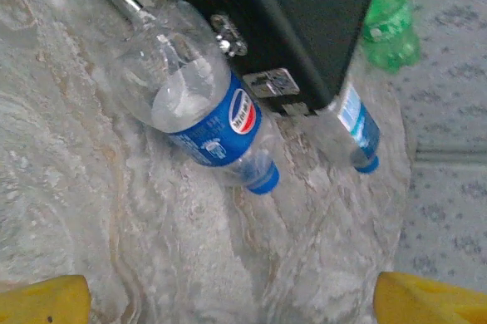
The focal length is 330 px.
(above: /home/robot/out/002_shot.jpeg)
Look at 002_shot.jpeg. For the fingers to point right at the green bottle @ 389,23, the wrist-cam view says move up.
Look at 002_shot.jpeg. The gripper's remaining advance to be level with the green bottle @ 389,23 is 36.2 cm.
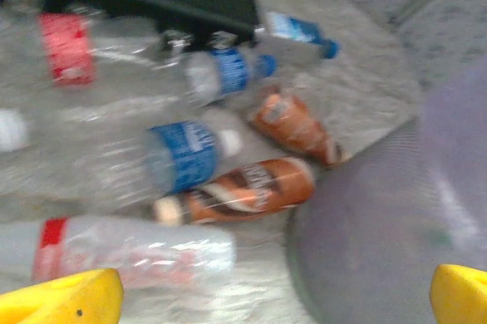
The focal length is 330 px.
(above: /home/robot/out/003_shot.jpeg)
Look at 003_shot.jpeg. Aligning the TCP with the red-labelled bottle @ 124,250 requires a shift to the left.
